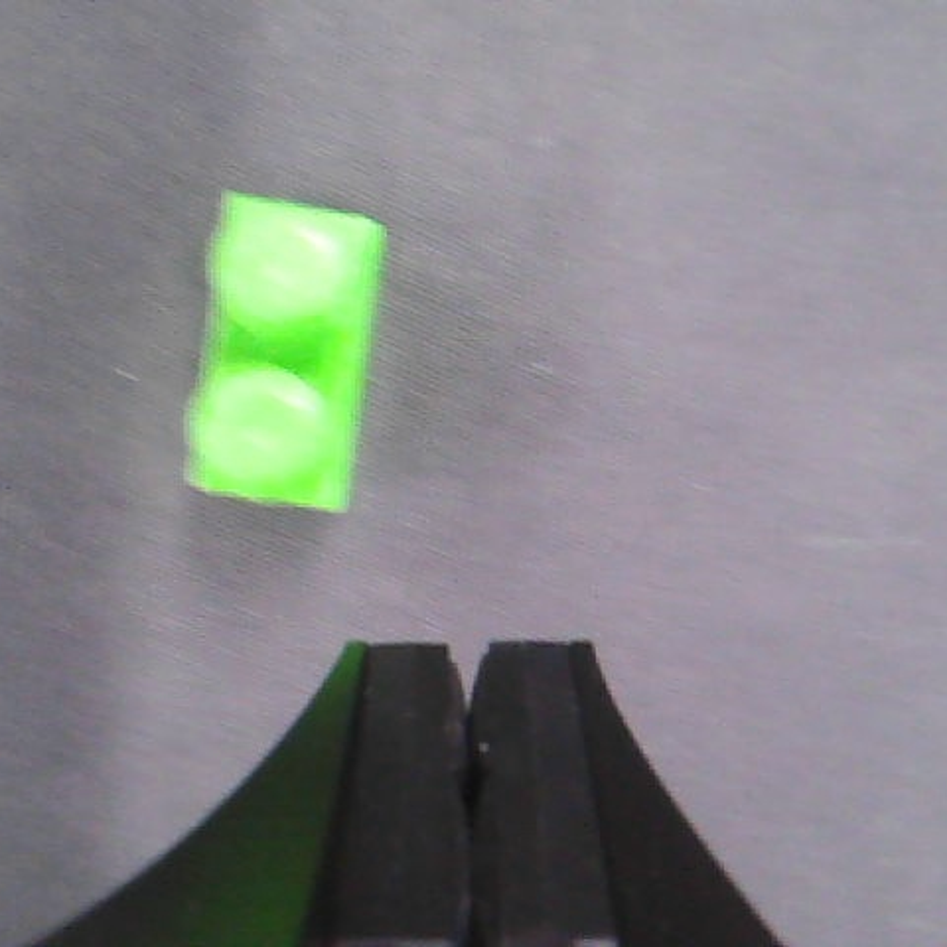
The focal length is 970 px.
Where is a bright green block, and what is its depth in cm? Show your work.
Position in the image: (287, 352)
Edge pixels: (262, 501), (304, 204)
Apparent size = √((304 − 262)² + (501 − 204)²) = 300 px
Actual size ≈ 6.4 cm
Depth = focal length × actual size / apparent size = 970 × 6.4 / 300 = 20.7 cm
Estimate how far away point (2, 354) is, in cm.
23.9
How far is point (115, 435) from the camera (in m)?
0.243
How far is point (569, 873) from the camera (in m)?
0.074
